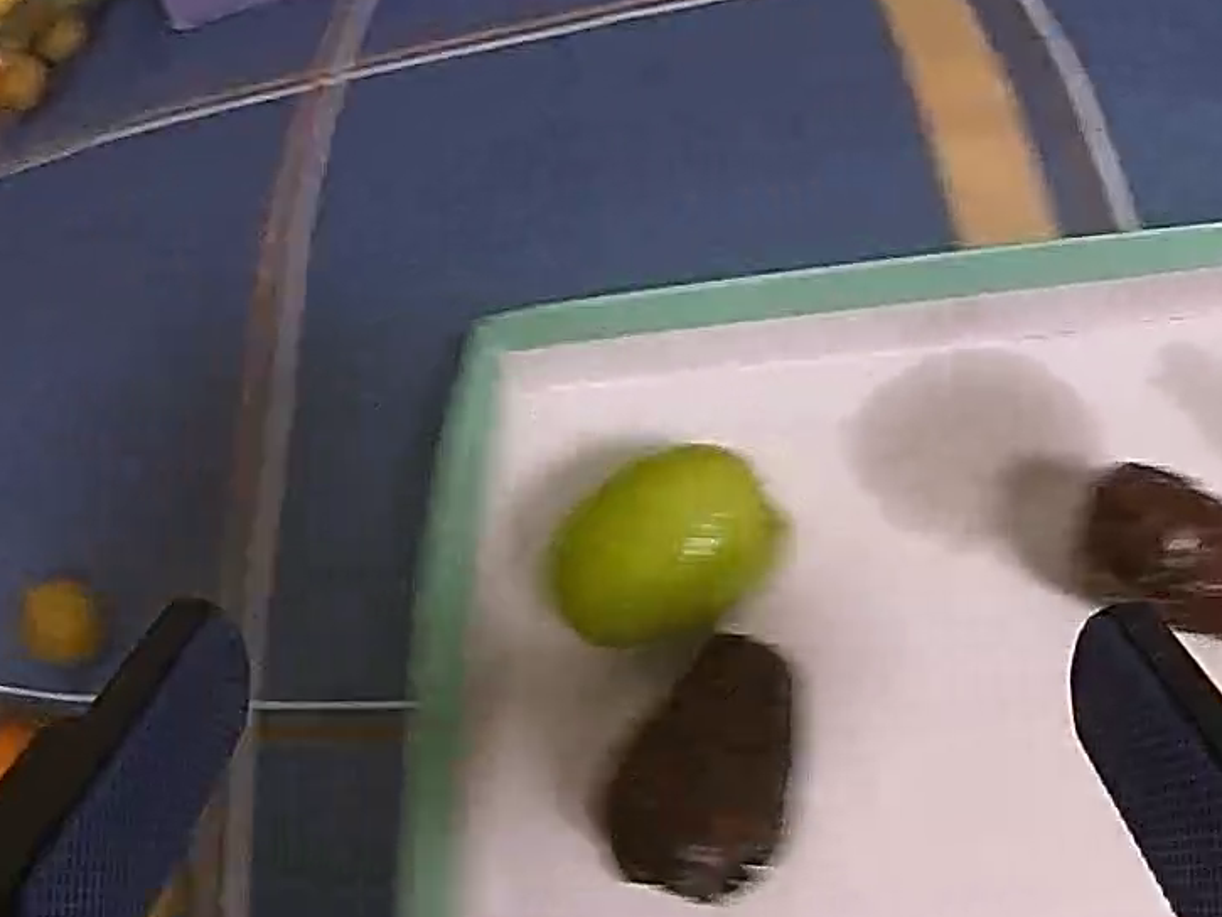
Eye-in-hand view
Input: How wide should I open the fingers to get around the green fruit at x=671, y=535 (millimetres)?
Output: 48
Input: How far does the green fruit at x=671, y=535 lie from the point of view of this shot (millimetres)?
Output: 198
